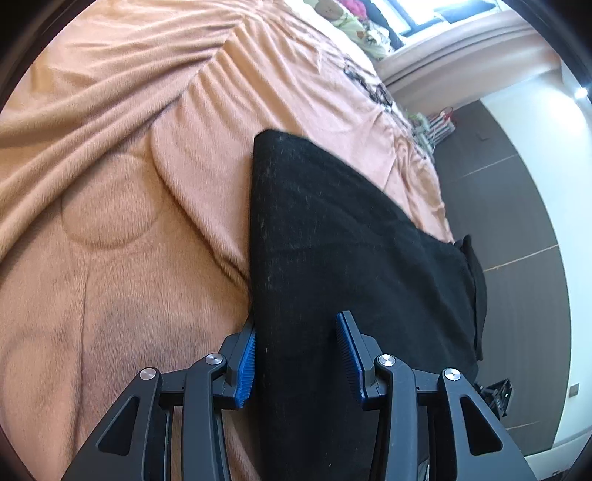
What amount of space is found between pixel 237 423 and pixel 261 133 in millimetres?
177

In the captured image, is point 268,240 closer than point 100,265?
No

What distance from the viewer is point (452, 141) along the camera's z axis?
1266 millimetres

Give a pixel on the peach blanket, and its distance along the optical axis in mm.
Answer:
(111, 185), 76 mm

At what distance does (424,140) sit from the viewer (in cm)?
123.7

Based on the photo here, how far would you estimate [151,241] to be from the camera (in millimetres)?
86

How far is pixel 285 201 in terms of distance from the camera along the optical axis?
0.422 ft

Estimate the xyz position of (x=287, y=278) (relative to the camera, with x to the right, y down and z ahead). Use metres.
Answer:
(-0.005, 0.012, 0.113)

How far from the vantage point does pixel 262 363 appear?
9.4 centimetres

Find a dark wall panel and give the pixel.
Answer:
(500,222)

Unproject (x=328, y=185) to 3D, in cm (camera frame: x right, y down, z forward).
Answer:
(2.3, -5.1, 16.0)

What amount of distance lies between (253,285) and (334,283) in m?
0.048

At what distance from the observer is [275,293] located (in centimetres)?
10.6

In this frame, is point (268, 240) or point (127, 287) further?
point (268, 240)

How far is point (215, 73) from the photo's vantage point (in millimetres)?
141

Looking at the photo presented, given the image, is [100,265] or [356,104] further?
[356,104]

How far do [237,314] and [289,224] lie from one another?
0.055 meters

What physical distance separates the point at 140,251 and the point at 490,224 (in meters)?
1.630

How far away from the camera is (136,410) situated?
0.045 metres
